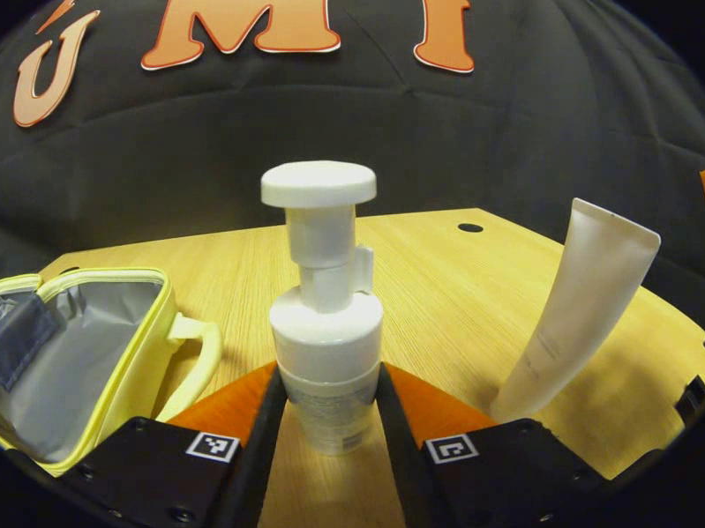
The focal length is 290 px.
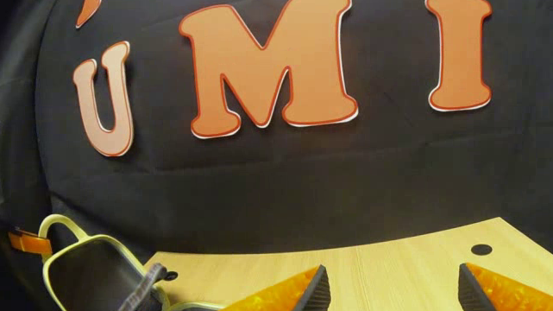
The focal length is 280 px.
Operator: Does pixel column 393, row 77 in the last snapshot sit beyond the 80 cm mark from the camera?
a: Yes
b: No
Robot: b
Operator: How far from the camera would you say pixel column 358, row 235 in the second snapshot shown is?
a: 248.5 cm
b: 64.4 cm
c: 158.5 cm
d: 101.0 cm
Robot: b
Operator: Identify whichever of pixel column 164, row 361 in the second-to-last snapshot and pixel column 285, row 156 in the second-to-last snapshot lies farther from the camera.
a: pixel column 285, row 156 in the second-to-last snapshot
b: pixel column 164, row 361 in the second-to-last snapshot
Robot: a
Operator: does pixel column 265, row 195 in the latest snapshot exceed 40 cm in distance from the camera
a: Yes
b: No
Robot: a
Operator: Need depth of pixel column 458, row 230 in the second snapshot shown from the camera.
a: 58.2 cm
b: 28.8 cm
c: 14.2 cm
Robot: a
